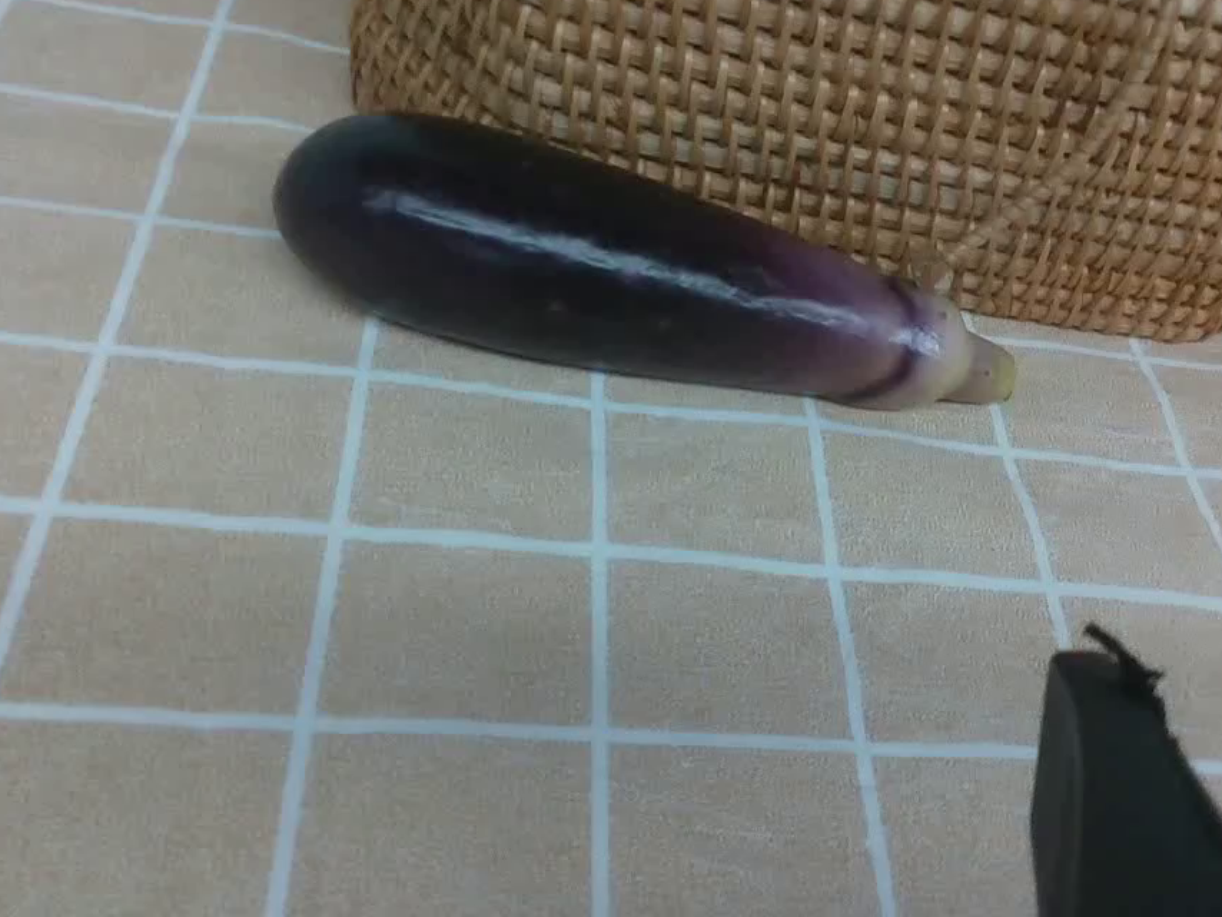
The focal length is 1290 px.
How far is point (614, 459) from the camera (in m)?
0.279
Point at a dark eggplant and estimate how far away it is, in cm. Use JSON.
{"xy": [494, 239], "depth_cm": 25.6}
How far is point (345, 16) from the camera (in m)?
0.364
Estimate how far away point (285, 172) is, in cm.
26.8
